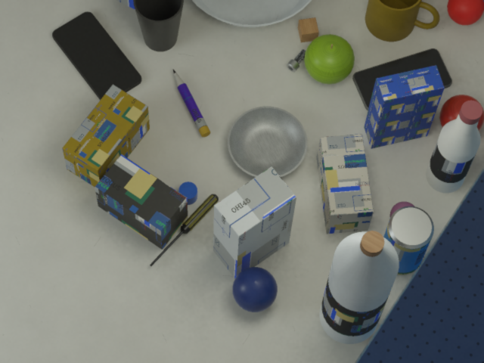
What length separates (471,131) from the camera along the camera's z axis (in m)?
1.952

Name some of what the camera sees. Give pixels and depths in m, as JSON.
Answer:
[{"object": "box", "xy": [344, 184], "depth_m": 2.039}]

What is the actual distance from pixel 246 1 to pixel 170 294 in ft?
1.693

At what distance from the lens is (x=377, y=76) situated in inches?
86.22

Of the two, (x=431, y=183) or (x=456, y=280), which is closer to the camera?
(x=431, y=183)

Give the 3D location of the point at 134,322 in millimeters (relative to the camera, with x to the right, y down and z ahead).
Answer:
(-158, 209, 2026)

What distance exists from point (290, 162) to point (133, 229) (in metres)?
0.264

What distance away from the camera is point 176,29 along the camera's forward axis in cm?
215.8

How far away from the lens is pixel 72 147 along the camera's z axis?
204.6 centimetres

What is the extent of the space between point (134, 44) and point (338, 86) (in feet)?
1.098

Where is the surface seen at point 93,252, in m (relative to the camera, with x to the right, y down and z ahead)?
(-0.224, 0.108, 2.067)

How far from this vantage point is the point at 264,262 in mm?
2069

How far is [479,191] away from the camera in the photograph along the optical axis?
10.319ft

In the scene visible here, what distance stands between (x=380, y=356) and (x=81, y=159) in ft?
3.825

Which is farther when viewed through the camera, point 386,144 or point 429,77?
point 386,144

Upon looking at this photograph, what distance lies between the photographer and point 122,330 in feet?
6.628

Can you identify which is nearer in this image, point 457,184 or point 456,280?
point 457,184

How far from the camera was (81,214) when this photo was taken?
2.091 metres
